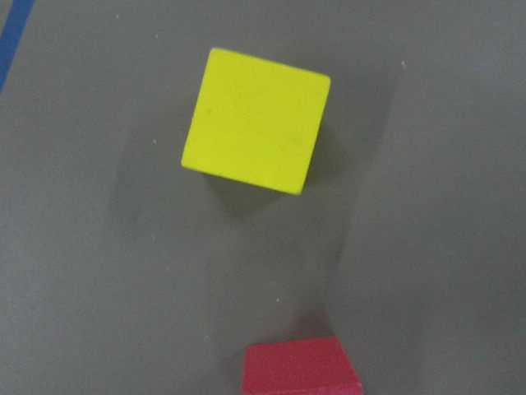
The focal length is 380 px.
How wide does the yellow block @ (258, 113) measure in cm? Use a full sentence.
The yellow block @ (258, 113) measures 4.9 cm across.

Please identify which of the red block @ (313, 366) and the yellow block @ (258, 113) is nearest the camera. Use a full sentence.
Of the red block @ (313, 366) and the yellow block @ (258, 113), nearest the camera position is the yellow block.

